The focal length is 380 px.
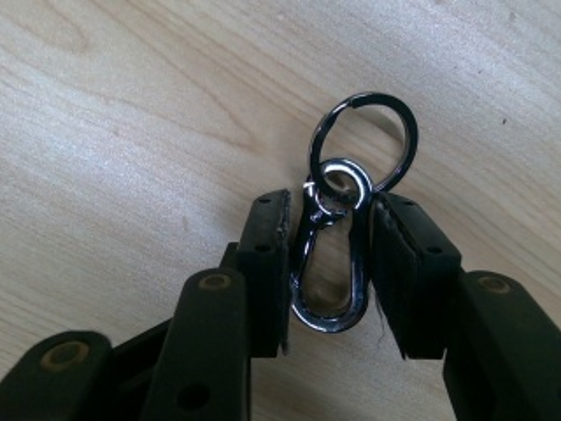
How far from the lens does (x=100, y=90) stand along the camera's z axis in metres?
0.102

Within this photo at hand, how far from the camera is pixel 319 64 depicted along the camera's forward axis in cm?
9.9

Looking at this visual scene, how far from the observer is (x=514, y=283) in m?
0.067

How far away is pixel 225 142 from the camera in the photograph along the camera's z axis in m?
0.104

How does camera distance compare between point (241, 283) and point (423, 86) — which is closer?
point (241, 283)

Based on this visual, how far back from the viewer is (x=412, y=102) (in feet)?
0.331

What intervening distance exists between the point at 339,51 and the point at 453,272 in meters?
0.063

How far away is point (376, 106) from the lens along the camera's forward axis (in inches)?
4.00

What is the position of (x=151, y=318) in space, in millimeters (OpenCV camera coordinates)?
(-38, 32, 115)

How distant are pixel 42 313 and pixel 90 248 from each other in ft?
0.083

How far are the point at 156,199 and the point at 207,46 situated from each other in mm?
43

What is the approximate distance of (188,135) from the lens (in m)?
0.104

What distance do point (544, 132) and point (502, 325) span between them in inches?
2.79

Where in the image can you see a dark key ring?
(365, 132)

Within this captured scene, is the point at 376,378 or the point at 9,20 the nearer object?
the point at 9,20

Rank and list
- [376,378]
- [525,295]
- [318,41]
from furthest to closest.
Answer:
[376,378]
[318,41]
[525,295]

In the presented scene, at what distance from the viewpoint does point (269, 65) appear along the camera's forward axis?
0.099 metres

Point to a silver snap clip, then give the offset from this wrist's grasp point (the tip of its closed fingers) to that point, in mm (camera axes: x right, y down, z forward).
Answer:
[330,281], offset (-2, 11, -16)

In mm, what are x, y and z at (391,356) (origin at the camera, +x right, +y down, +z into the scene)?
(35, 46, 118)
